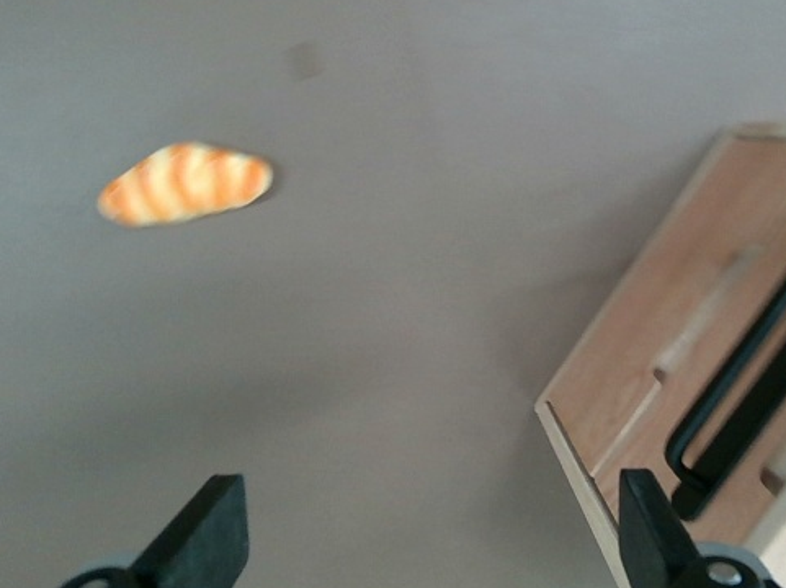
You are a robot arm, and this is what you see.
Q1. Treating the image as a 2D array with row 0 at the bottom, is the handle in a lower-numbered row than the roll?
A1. yes

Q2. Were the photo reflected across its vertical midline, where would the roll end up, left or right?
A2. right

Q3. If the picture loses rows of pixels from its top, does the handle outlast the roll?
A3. yes

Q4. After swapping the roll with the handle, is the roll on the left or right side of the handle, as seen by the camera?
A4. right

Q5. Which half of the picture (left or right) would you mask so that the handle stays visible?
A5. left

